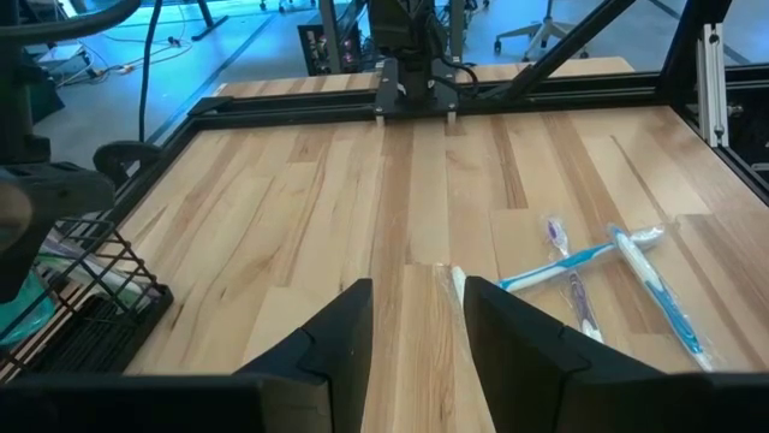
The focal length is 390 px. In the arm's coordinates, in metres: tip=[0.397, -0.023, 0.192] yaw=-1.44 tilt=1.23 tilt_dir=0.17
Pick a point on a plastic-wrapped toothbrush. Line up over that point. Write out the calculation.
Plastic-wrapped toothbrush: pixel (644, 236)
Spot straight below the gripper: below the picture
Error right in the picture ≈ 0.210 m
Error up in the picture ≈ 0.195 m
Picture right, in the arm's axes = (cos(yaw), sin(yaw)) = (cos(-1.44), sin(-1.44)) = (0.130, -0.991)
Picture up, in the arm's axes = (-sin(yaw), cos(yaw)) = (0.991, 0.130)
Move = error right · picture right + error up · picture up = 0.210 · (0.130, -0.991) + 0.195 · (0.991, 0.130) = (0.221, -0.183) m
Goal = tip + move = (0.397, -0.023) + (0.221, -0.183) = (0.618, -0.206) m
Length of the move = √(0.221² + (-0.183)²) = 0.287 m
Already lined up (within 0.02 m)? 0.287 ≥ 0.02, so no
